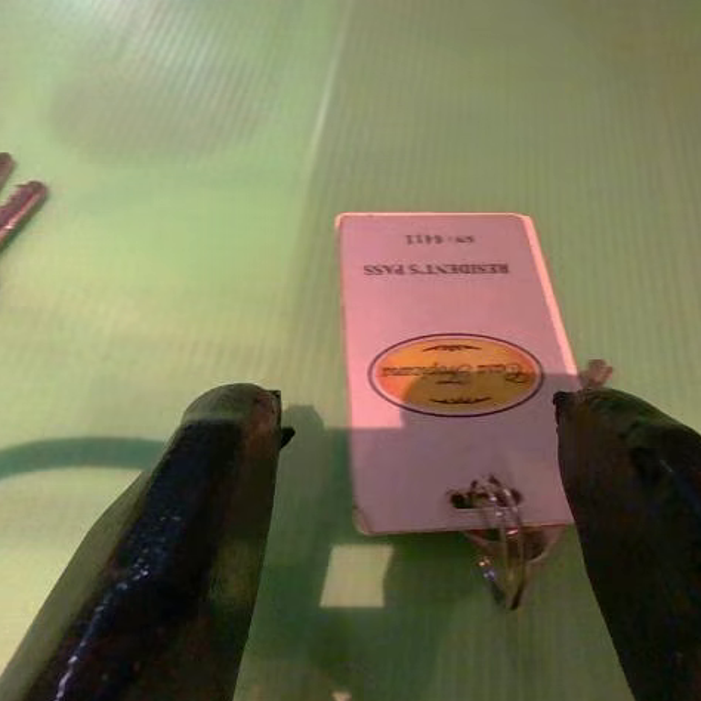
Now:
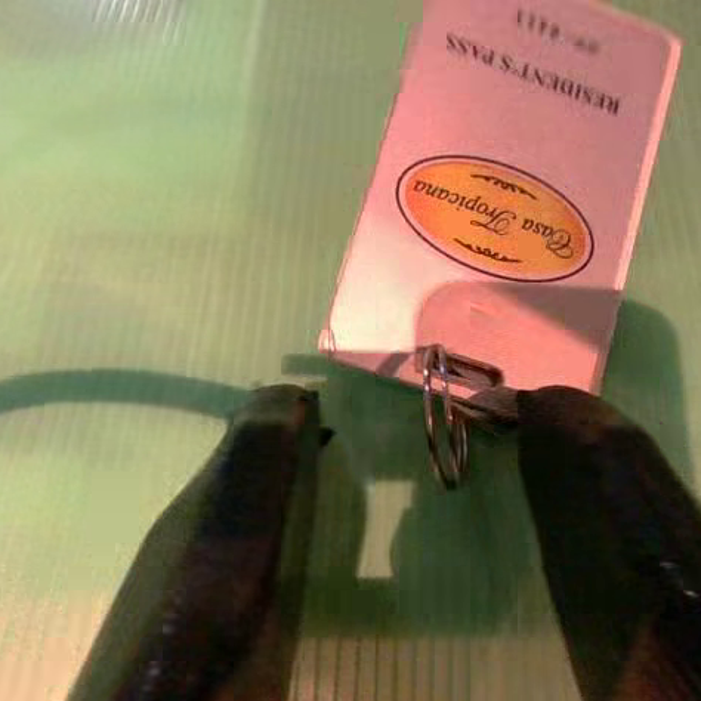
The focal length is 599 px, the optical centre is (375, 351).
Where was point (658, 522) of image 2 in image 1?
on the gripper
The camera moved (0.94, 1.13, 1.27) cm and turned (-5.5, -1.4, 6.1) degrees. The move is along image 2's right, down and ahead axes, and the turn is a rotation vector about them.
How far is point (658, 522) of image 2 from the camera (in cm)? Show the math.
In image 1: it moves with the camera, so can't triangulate
Depth ≈ 6.5 cm
